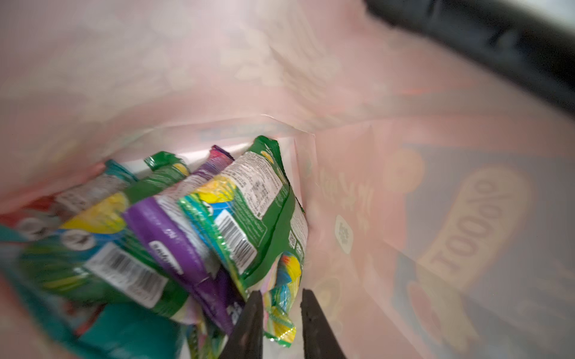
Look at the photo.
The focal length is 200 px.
(1) what's the real distance pixel (179, 28) to the green-yellow packet at (284, 273)
Measure in inches.
Solution: about 6.2 inches
(2) What is the true 3D distance from pixel (134, 235) to pixel (269, 311) in inches?
Solution: about 4.3 inches
(3) Which one is closer to the lens, the green-yellow packet at (284, 273) or pixel (134, 235), in this image?
Solution: pixel (134, 235)
